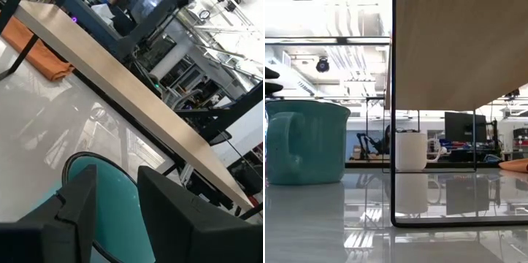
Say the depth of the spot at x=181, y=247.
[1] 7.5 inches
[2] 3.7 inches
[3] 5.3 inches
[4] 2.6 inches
4
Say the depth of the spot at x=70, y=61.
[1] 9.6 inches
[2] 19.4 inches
1
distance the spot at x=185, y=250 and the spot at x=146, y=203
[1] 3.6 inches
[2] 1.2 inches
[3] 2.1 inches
2
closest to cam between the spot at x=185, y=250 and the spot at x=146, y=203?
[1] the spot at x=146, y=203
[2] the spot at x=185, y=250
2
